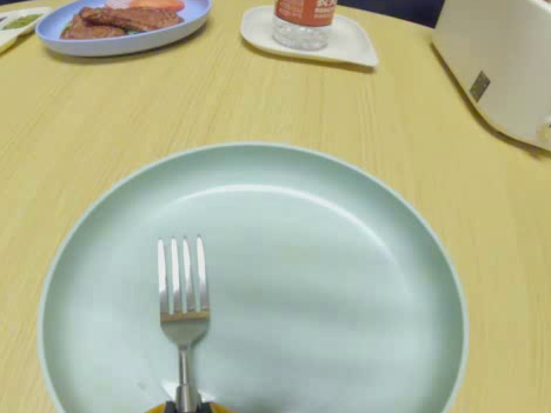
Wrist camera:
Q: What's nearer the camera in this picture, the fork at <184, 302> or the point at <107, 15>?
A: fork at <184, 302>
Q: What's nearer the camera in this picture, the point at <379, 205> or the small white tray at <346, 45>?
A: point at <379, 205>
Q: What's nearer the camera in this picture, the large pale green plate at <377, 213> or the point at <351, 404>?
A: point at <351, 404>
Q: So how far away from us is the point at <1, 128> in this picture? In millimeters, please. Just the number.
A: 249
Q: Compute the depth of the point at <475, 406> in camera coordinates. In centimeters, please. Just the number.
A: 16
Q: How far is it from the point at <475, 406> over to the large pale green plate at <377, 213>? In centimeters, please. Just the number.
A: 14
